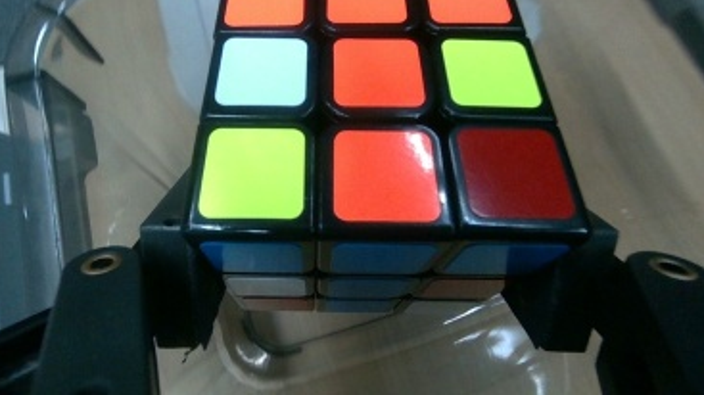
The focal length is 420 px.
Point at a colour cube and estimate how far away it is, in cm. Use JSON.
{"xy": [384, 196], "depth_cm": 5.3}
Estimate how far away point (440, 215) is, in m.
0.052
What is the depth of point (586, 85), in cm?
27.3
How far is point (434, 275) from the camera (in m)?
0.068
